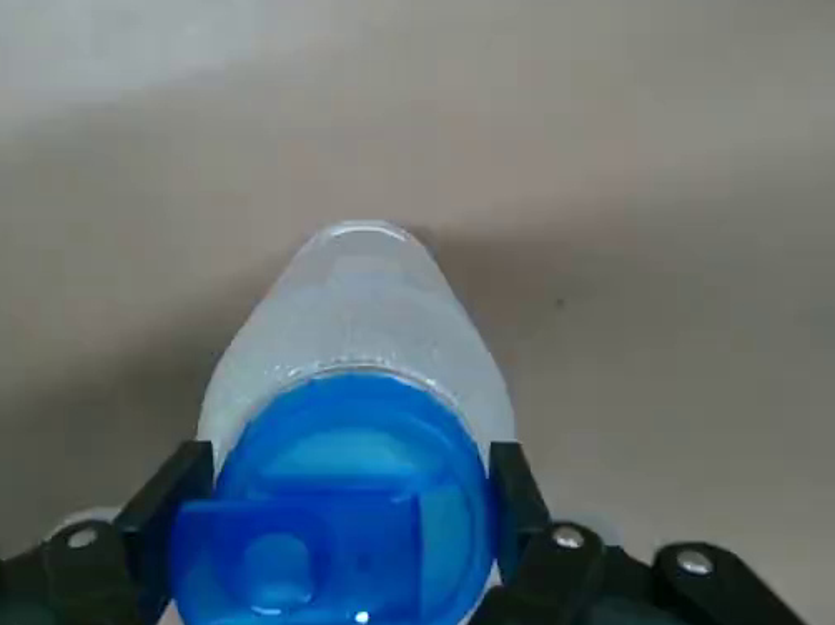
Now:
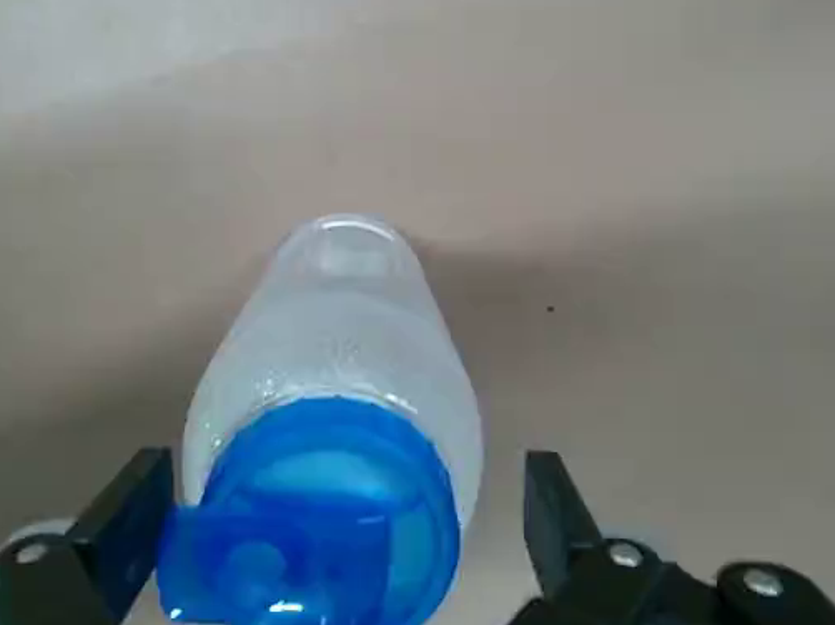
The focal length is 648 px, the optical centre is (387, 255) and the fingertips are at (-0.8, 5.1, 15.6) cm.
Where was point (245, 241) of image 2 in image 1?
[256, 239]
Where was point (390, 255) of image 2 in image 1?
[400, 248]
